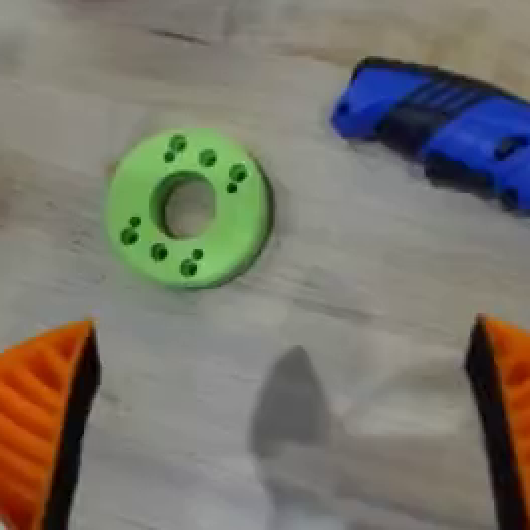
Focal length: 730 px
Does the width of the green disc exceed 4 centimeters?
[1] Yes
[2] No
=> 1
